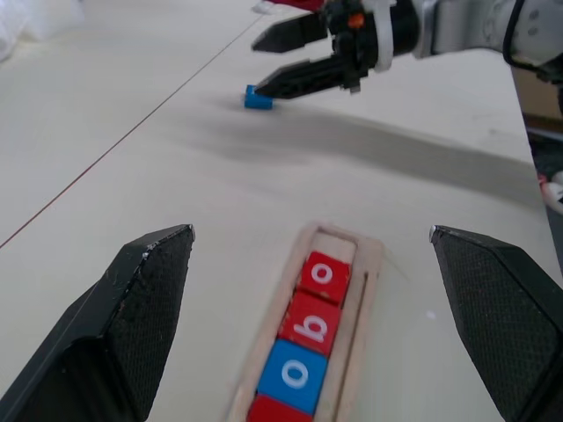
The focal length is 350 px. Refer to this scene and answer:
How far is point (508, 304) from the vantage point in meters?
0.069

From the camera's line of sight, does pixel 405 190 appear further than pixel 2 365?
Yes

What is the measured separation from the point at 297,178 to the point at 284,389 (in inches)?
6.78

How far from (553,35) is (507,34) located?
29 millimetres

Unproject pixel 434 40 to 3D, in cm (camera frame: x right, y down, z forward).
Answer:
(12.8, -14.6, 28.6)

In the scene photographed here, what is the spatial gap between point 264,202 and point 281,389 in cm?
14.2

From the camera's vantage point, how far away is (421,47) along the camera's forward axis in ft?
0.956

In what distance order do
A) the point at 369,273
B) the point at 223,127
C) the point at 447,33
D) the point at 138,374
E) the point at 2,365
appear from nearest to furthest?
1. the point at 138,374
2. the point at 2,365
3. the point at 369,273
4. the point at 447,33
5. the point at 223,127

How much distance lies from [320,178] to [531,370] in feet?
0.812

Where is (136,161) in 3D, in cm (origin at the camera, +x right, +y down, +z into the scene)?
(-12.3, -4.5, 29.4)

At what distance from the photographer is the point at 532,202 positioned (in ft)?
1.028

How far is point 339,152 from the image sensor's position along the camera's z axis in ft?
1.078

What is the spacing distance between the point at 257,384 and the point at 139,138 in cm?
23.8

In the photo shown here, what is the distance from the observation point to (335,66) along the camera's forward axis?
0.914ft

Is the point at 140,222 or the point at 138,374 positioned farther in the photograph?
the point at 140,222

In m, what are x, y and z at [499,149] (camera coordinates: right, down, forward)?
(0.232, -0.068, 0.365)

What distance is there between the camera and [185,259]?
0.310 ft

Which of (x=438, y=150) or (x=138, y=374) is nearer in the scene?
(x=138, y=374)

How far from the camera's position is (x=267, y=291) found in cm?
22.7

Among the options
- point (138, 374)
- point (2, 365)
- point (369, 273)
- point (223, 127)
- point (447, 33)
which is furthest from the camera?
point (223, 127)

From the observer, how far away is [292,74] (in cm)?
29.0

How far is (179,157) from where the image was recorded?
30.2cm

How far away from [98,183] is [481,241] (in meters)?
0.273
